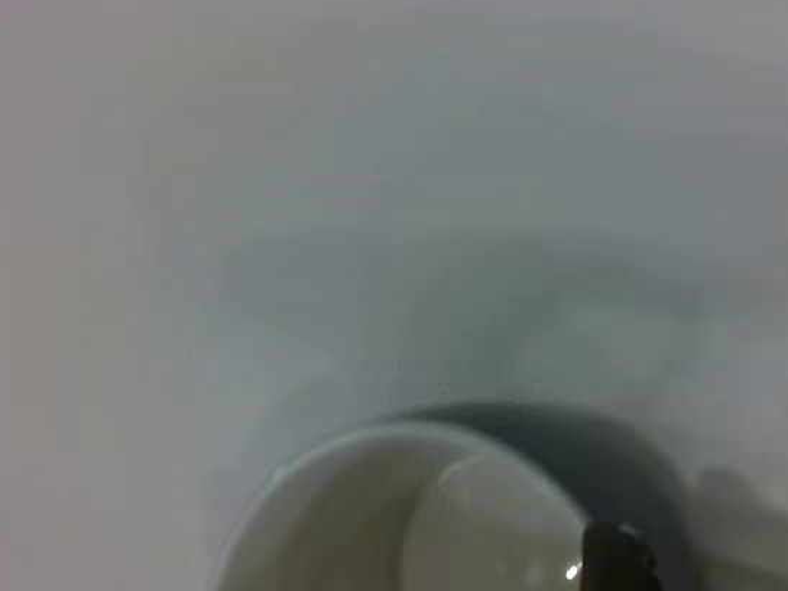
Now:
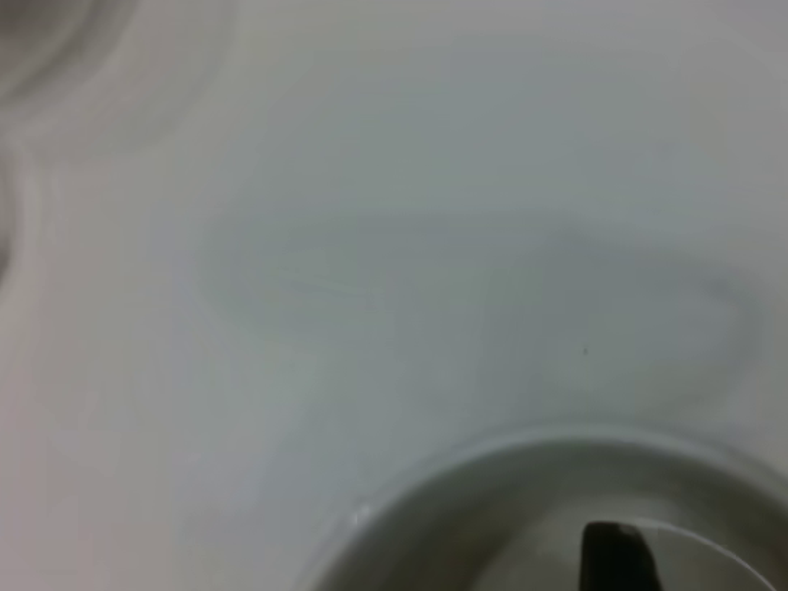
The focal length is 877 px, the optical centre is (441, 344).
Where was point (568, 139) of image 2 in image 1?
out of view
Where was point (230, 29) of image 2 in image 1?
out of view
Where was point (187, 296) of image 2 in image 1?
out of view
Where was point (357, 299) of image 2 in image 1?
out of view
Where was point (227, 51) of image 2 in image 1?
out of view
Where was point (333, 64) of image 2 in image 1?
out of view
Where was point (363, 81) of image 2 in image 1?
out of view
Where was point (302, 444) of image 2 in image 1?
out of view
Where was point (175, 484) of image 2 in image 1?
out of view
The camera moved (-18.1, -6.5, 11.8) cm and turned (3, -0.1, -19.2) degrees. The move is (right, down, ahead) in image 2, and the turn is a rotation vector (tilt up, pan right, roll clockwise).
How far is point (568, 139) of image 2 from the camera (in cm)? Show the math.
Same point in image 1: out of view, so can't triangulate
Estimated depth: about 20.5 cm
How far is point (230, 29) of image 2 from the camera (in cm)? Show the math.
Same point in image 1: out of view, so can't triangulate
Estimated depth: about 24.3 cm
